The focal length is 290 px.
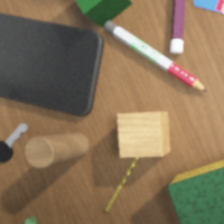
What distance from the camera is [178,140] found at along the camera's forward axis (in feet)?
0.75

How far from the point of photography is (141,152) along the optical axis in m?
0.21

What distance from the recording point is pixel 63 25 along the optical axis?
0.854 feet

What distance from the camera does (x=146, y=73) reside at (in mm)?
240

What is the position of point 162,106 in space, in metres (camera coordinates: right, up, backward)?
(0.043, 0.003, -0.234)

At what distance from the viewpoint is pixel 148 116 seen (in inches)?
8.08

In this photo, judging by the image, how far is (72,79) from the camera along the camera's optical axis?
256mm

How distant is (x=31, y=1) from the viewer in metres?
0.28

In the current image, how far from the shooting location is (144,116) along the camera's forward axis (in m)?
0.21
